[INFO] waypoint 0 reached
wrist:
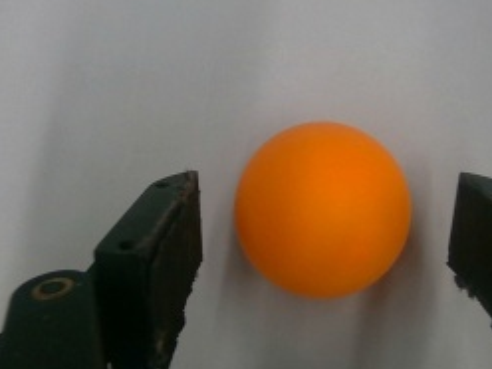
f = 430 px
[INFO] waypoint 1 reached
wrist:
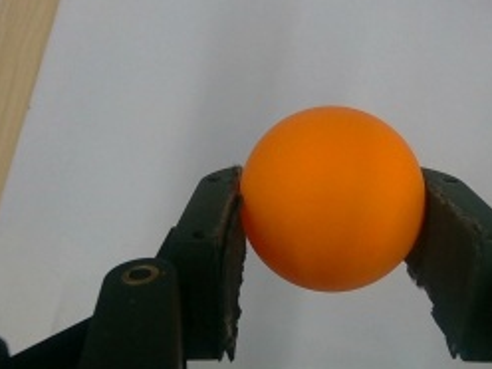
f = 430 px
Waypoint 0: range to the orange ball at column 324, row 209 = 8.4 centimeters
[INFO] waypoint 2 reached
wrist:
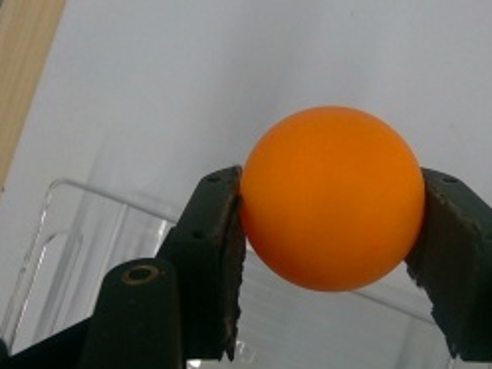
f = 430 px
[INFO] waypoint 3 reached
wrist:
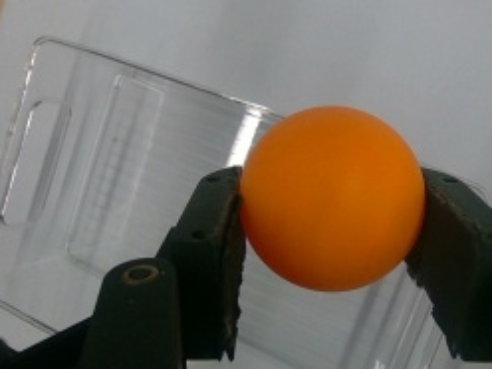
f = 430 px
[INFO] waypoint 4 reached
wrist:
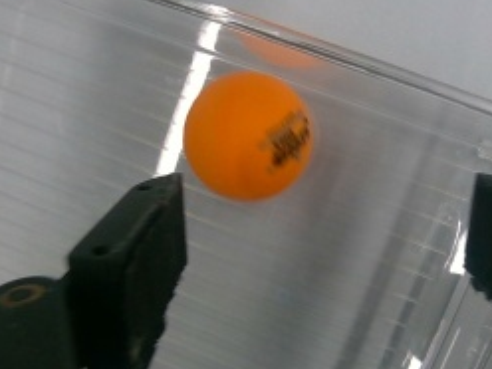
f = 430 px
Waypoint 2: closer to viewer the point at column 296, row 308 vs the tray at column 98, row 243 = the point at column 296, row 308
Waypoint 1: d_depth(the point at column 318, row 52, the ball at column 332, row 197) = 22.7 centimeters
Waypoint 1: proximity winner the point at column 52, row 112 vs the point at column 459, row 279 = the point at column 459, row 279
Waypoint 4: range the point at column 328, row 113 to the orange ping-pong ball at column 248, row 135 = 4.6 centimeters
